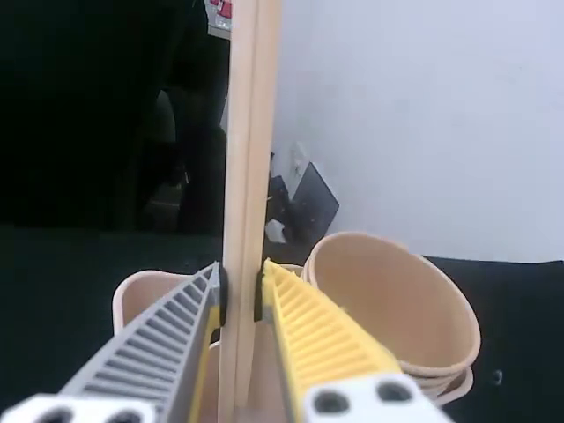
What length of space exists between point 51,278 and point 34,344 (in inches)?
2.58

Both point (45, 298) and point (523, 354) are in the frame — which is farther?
point (523, 354)

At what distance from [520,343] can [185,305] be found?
19.01 inches

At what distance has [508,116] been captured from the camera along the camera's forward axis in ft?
1.919

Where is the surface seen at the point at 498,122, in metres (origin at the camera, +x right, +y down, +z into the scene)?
(0.337, -0.126, 0.600)

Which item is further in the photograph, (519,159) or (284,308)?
(519,159)

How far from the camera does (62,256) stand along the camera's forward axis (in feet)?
1.209

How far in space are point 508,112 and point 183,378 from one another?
25.26 inches

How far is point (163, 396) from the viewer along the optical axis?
78 millimetres

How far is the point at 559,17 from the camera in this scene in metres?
0.521

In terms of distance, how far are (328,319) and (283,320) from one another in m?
0.011

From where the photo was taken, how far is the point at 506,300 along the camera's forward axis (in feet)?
1.616

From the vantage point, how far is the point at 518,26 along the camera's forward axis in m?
0.576

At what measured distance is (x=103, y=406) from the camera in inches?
2.66

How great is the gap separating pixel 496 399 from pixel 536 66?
0.436 meters

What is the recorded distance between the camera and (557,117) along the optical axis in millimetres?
520

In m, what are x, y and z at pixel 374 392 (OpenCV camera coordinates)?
(0.019, 0.034, 0.074)

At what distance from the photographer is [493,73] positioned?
0.611m

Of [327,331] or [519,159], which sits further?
[519,159]

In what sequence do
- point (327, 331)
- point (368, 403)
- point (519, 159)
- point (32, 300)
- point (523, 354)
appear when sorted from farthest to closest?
1. point (519, 159)
2. point (523, 354)
3. point (32, 300)
4. point (327, 331)
5. point (368, 403)

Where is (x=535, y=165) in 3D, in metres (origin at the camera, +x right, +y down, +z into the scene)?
(0.357, -0.056, 0.545)

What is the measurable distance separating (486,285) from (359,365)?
50.0 centimetres

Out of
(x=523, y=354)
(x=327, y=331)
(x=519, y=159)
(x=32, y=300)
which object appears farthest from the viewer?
(x=519, y=159)
